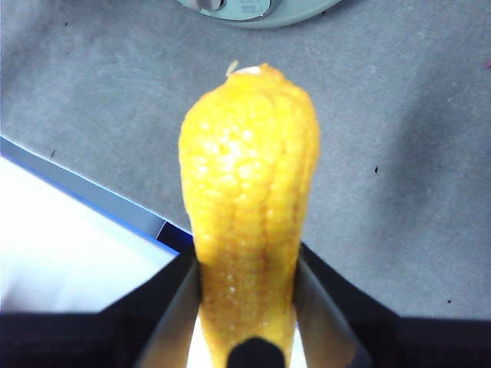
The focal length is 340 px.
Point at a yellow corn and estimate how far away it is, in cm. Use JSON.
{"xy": [249, 198], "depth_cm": 9.5}
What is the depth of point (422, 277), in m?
0.30
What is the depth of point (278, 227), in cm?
10.1
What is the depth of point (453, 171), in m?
0.30
